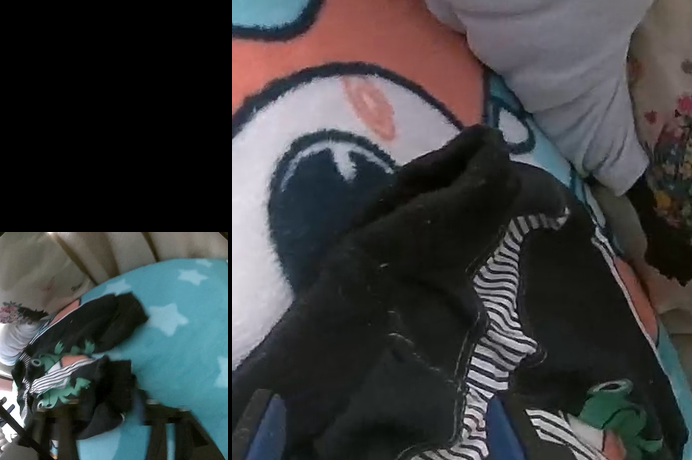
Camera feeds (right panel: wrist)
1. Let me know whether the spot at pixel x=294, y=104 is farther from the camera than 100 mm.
yes
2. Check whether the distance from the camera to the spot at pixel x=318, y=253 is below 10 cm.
no
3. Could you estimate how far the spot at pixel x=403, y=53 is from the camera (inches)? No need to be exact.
10 in
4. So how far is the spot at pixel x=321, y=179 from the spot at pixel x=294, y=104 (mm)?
35 mm
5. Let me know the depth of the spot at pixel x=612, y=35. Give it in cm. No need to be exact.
25 cm
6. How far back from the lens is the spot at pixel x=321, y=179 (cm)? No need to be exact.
19 cm
